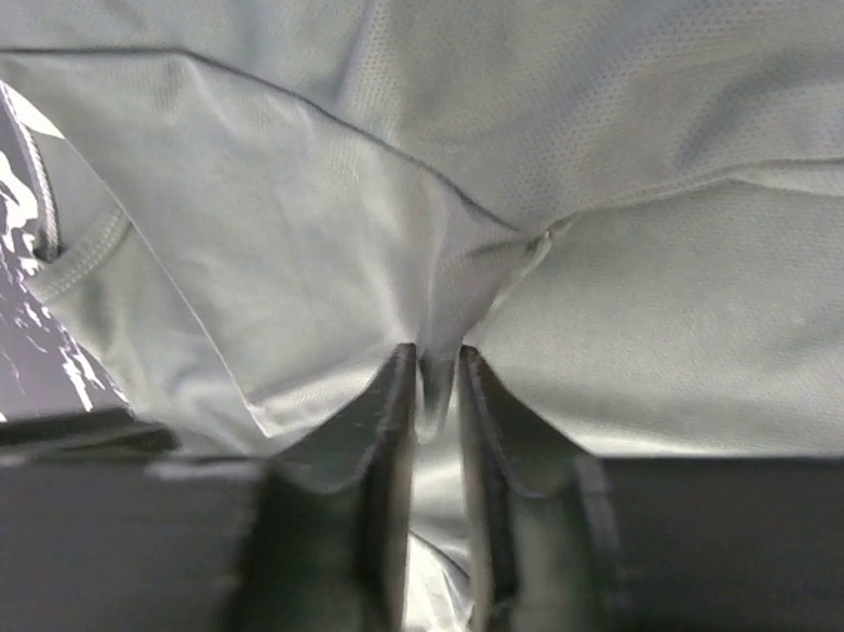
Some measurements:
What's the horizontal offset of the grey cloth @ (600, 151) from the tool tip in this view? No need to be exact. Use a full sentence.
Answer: For the fingers to line up with the grey cloth @ (600, 151), the hand should shift 4 centimetres to the right.
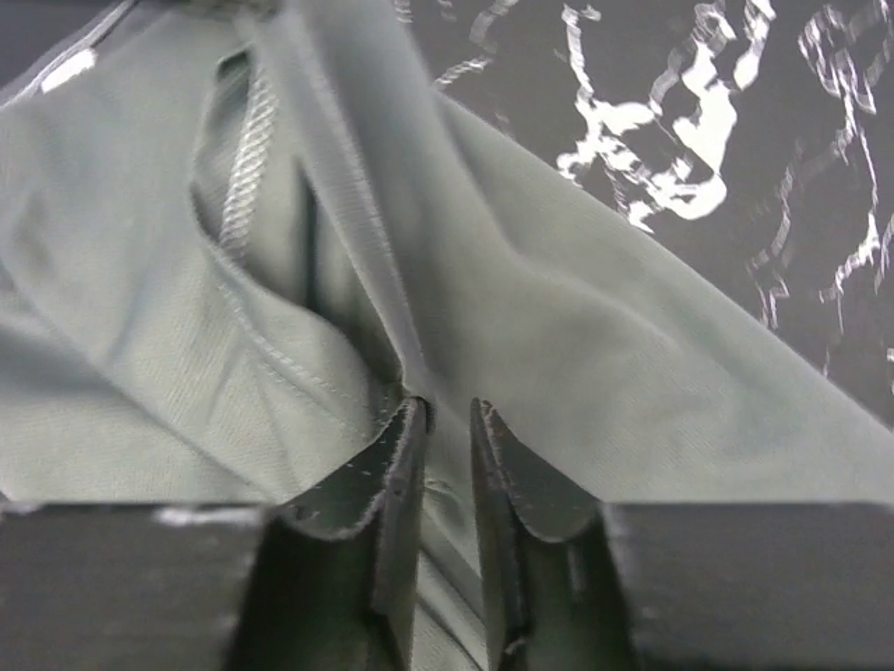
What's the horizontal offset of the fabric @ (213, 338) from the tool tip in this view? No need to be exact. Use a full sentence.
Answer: For the fingers to line up with the fabric @ (213, 338), the hand should shift 7 centimetres to the left.
